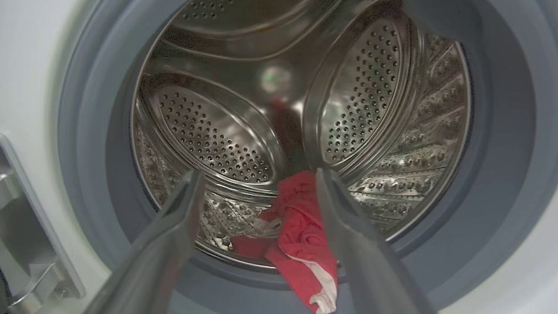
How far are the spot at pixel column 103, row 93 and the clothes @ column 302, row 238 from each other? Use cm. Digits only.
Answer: 29.6
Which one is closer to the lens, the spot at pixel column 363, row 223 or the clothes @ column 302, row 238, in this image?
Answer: spot at pixel column 363, row 223
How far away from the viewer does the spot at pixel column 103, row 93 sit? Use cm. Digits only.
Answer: 15.7
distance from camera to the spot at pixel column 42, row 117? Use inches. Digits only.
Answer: 6.3
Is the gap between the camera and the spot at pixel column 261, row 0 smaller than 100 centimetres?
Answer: Yes
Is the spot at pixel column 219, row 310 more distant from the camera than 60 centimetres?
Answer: No
